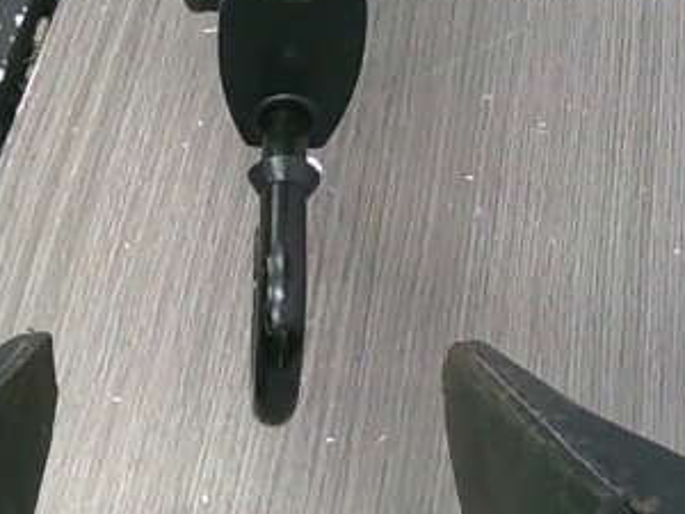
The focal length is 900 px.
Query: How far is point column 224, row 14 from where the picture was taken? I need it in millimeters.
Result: 150 mm, roughly.
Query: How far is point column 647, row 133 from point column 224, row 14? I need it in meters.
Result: About 0.226 m.
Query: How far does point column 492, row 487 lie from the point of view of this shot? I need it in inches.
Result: Depth: 4.8 in.
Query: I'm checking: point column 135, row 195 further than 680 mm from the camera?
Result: no
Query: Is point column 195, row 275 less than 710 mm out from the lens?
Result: yes
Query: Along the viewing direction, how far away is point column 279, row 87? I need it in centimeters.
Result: Looks like 16.3 cm.
